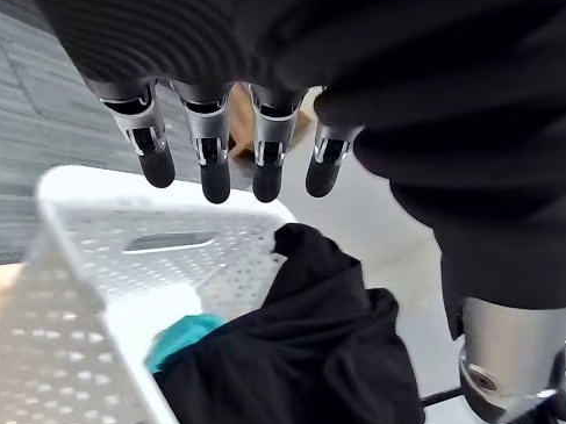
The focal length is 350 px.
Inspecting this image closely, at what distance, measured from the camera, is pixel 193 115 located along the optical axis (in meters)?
0.148

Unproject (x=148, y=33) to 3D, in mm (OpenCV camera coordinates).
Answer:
(-28, -37, 78)

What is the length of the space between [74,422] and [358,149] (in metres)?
0.231

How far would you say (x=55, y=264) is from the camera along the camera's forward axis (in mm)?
202

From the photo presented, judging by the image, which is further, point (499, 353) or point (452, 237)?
point (499, 353)

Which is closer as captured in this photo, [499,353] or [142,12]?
[142,12]

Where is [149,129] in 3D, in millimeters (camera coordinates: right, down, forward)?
(-52, -31, 140)

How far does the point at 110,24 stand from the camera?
77mm

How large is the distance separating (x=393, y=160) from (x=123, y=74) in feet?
0.233

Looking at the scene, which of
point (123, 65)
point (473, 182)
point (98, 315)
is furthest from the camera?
point (98, 315)

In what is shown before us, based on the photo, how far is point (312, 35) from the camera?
6.0 centimetres

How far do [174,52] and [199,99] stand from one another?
5.0cm

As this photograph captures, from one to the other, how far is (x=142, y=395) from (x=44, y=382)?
8.6 centimetres

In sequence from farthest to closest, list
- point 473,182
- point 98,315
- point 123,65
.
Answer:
point 98,315, point 123,65, point 473,182

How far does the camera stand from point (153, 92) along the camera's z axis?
124mm

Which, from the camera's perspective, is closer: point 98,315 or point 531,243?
point 531,243

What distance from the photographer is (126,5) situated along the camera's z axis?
7.0 cm

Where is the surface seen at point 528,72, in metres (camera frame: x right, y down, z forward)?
(0.033, -0.019, 0.050)

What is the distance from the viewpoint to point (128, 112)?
0.125m

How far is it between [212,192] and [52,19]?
112 mm

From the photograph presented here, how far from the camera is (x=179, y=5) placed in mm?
68

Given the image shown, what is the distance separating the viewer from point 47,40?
129.5 cm
